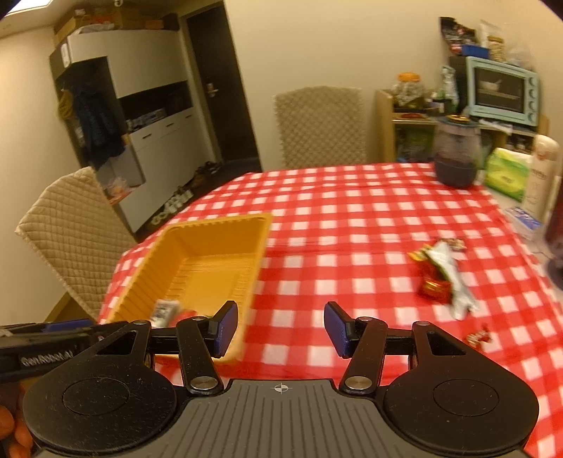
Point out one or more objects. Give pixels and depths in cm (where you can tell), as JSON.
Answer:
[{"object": "white bottle", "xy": [542, 176]}, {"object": "dark jar", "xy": [456, 155], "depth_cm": 48.4}, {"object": "red candy", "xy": [479, 338], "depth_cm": 23.1}, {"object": "tray", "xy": [215, 222], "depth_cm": 45.8}, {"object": "green tissue pack", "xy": [507, 173]}]

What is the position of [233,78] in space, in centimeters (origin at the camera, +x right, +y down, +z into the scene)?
(-57.2, -200.4, 271.6)

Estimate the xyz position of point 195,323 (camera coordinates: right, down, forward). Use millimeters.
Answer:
(-32, 30, 92)

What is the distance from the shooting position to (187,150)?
280.9 centimetres

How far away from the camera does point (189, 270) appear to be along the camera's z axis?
464 mm

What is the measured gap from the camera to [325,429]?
4.2cm

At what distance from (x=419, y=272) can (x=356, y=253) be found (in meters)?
0.11

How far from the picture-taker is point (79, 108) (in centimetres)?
150.1

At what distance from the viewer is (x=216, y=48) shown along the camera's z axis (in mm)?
2508

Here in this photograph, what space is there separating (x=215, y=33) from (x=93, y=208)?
286.2cm

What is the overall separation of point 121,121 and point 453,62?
98.53 inches

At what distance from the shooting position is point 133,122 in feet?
6.88

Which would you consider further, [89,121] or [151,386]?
[89,121]

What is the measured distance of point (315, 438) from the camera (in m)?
0.04

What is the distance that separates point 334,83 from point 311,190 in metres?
0.98

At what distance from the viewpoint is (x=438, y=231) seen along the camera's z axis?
420 millimetres

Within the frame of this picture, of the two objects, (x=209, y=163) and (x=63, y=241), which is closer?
(x=63, y=241)

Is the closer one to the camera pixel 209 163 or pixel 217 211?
pixel 217 211
